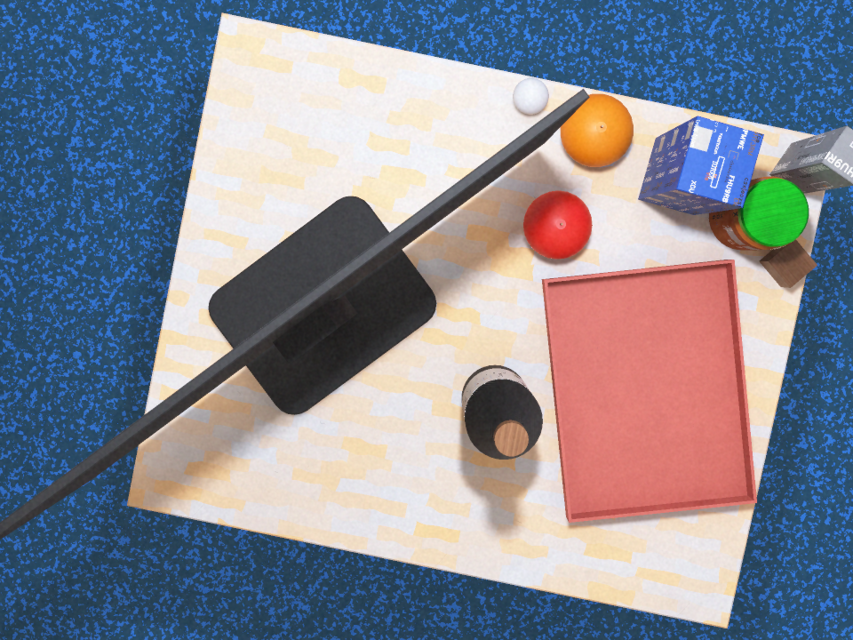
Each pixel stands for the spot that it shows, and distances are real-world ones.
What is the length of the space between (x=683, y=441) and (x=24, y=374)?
4.442 ft

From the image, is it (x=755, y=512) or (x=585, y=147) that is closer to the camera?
(x=585, y=147)

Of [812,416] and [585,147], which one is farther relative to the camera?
[812,416]

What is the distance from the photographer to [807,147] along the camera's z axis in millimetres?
1247

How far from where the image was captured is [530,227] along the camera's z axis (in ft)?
4.22

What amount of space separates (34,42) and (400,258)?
117.7cm

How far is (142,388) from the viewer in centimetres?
221.1

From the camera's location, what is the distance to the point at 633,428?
4.420 ft

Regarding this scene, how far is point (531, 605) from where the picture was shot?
2.23 m

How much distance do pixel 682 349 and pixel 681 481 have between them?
150 millimetres

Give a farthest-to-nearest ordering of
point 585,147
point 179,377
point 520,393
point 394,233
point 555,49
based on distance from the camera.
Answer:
1. point 555,49
2. point 179,377
3. point 585,147
4. point 520,393
5. point 394,233

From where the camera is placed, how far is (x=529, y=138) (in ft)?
2.88

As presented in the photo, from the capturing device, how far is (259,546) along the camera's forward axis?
7.303ft

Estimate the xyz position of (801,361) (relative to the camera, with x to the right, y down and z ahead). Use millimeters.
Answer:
(694, 77, 2198)

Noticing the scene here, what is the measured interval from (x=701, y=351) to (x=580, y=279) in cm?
15.9

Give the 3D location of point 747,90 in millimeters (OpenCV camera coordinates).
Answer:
(588, -420, 2171)

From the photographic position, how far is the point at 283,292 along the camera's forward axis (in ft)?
4.38
